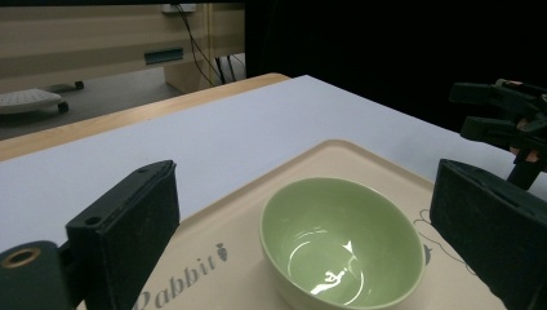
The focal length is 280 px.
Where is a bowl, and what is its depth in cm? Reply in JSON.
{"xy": [342, 243], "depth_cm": 26.1}
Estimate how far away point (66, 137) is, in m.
0.402
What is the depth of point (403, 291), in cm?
18.5
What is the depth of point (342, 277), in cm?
24.1
